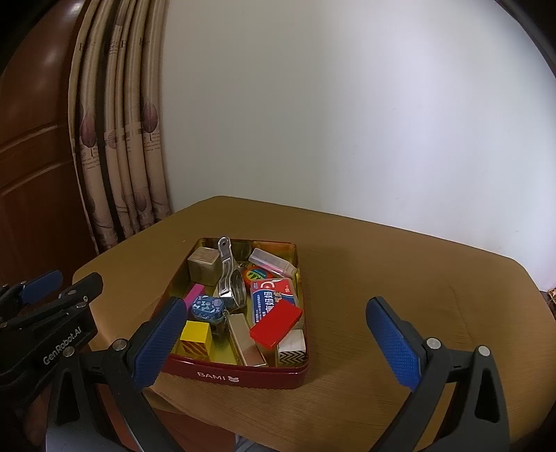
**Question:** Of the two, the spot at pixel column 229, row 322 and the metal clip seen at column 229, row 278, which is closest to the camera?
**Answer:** The spot at pixel column 229, row 322.

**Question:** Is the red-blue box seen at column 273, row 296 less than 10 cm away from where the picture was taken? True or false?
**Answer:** False.

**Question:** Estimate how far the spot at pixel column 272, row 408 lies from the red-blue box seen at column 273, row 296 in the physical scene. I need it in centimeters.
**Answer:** 15 cm.

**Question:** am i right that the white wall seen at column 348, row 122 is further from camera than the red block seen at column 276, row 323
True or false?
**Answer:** True.

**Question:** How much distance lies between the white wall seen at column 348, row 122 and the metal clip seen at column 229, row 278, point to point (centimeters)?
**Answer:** 51 cm.

